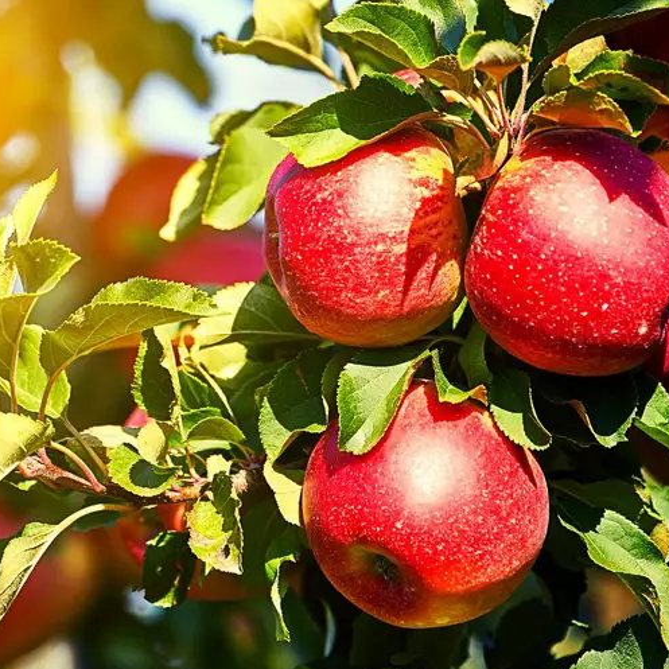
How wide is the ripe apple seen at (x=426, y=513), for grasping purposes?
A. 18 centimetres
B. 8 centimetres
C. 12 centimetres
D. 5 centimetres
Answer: B
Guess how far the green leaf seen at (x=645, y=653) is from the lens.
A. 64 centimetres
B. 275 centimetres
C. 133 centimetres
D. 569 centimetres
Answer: A
